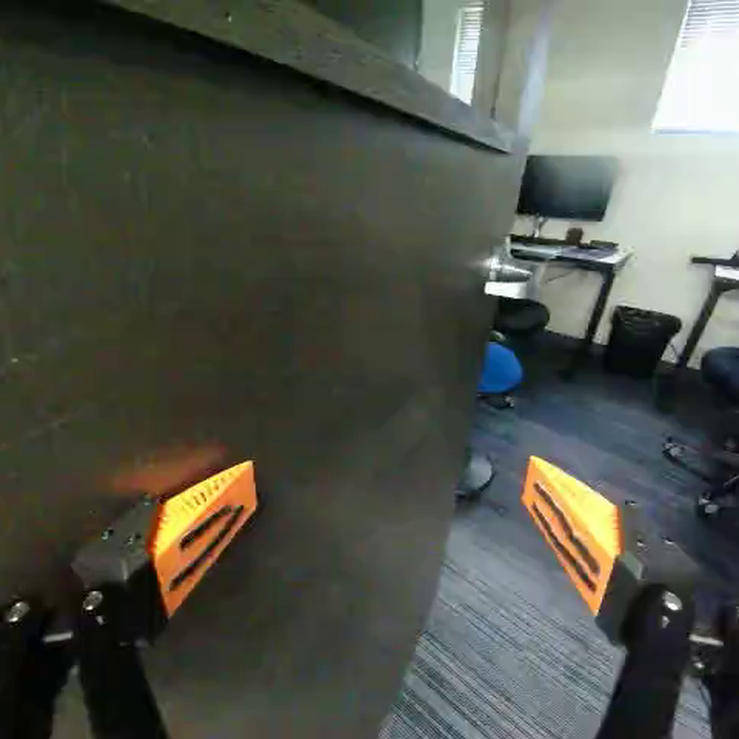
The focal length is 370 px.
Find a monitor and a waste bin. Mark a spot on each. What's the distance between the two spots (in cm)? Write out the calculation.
Monitor: pixel (570, 188), depth: about 234.5 cm
Waste bin: pixel (641, 334), depth: about 232.2 cm
Offset across the image: about 103.8 cm
Depth offset = 234.5 - 232.2 = 2.3 cm
Straight-line distance = sqrt(offset across the image^2 + depth offset^2) = sqrt(103.8^2 + 2.3^2) = 103.8 cm
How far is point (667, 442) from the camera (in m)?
1.801
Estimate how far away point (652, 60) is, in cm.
202.0
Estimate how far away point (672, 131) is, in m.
2.076
